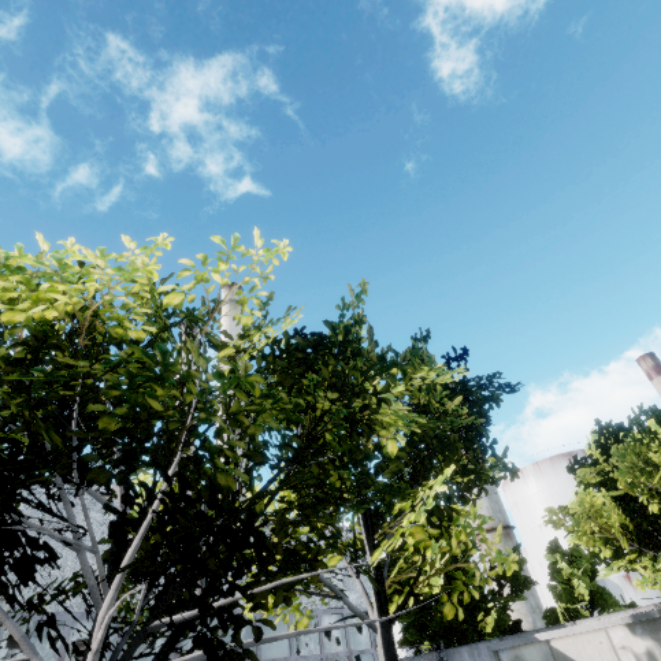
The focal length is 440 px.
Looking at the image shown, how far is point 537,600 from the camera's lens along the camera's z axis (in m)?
57.6

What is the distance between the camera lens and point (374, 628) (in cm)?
865

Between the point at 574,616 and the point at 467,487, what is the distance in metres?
19.9

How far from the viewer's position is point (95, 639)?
4496 mm

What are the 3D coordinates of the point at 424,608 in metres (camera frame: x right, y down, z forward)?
(4.73, 13.99, 22.71)

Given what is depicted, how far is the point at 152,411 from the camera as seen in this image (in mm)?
3917

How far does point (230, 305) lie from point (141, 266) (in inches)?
1416

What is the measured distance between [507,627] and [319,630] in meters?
21.9

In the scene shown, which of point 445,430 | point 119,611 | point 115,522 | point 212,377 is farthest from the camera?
point 445,430

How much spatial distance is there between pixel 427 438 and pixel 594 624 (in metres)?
8.74

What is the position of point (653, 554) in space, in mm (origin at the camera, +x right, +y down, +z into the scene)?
(8388, 5837, 11743)

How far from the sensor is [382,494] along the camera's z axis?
13655 millimetres

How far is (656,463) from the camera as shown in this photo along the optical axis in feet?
40.4

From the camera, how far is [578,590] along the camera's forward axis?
2357 centimetres

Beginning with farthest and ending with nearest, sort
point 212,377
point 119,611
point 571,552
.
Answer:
point 571,552 → point 119,611 → point 212,377

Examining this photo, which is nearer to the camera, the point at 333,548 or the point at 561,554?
the point at 333,548

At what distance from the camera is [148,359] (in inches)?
163

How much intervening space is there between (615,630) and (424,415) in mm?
8547

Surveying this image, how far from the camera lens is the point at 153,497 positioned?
4621mm

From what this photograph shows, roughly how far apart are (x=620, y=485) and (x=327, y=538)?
470 inches

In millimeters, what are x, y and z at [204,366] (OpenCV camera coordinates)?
(-1173, 333, 4070)

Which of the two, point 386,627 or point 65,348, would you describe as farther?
point 386,627

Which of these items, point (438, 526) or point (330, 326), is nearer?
point (330, 326)
